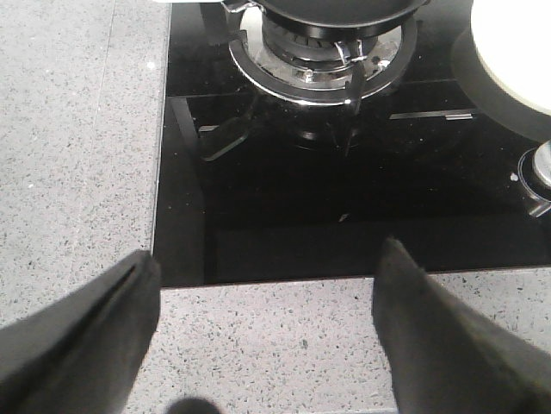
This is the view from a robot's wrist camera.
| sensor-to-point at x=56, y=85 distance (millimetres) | 400 |
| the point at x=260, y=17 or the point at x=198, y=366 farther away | point at x=260, y=17 |
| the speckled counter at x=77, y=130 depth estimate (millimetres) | 375 |
